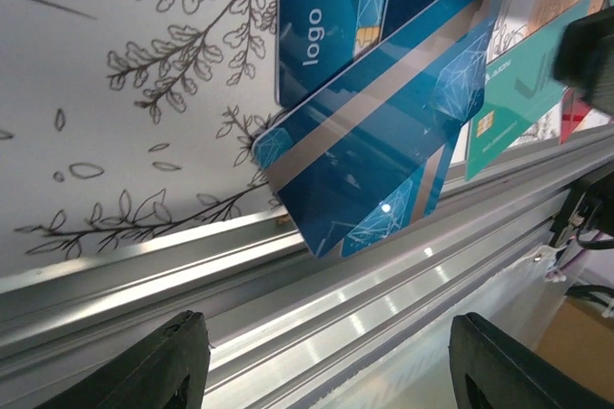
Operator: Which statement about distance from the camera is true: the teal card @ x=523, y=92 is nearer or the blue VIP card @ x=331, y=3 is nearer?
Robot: the blue VIP card is nearer
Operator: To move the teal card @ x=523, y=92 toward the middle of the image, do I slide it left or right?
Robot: left
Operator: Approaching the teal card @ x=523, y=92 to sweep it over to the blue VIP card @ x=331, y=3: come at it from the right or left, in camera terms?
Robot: right
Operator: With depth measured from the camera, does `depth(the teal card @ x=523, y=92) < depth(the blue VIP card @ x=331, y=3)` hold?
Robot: no
